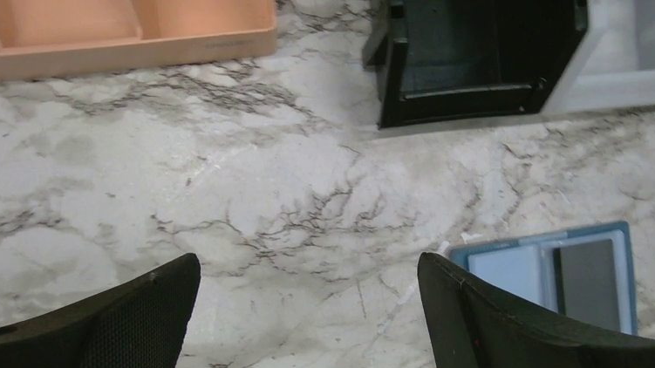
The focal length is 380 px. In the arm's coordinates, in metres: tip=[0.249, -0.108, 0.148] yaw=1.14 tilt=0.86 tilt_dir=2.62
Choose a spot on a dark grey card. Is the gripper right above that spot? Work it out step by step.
Dark grey card: pixel (583, 261)
Where the gripper would land: (297, 234)
Offset right in the image ≈ 0.230 m
Offset up in the image ≈ -0.023 m
Image right, in the arm's axes = (cos(yaw), sin(yaw)) = (cos(1.14), sin(1.14)) = (0.418, 0.909)
Image up, in the arm's axes = (-sin(yaw), cos(yaw)) = (-0.909, 0.418)
Move = offset right × image right + offset up × image up = 0.230 × (0.418, 0.909) + (-0.023) × (-0.909, 0.418) = (0.117, 0.199) m
New position = tip + move = (0.249, -0.108) + (0.117, 0.199) = (0.366, 0.091) m
Length of the move = √(0.117² + 0.199²) = 0.231 m
Lined up (within 0.02 m)? 0.231 ≥ 0.02, so no
